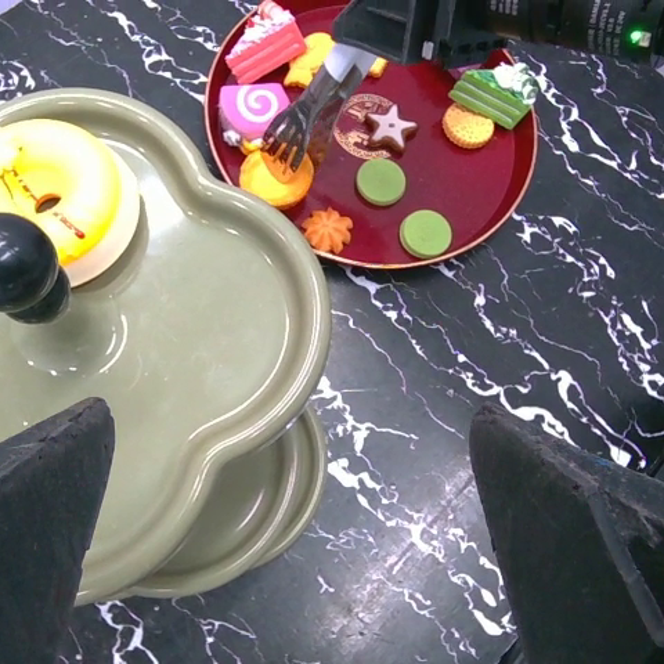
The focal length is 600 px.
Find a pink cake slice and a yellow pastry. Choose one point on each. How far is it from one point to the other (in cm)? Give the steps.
Pink cake slice: pixel (251, 104), depth ≈ 51.0 cm
Yellow pastry: pixel (255, 173), depth ≈ 50.8 cm
Difference in the image plane ≈ 6.0 cm
Depth difference = 51.0 - 50.8 = 0.2 cm
Total distance = sqrt(difference in the image plane^2 + depth difference^2) = sqrt(6.0^2 + 0.2^2) = 6.0 cm
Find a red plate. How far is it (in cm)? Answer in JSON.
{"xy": [466, 183], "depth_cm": 54.9}
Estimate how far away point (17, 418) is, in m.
0.23
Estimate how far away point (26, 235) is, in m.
0.17
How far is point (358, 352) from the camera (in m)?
0.50
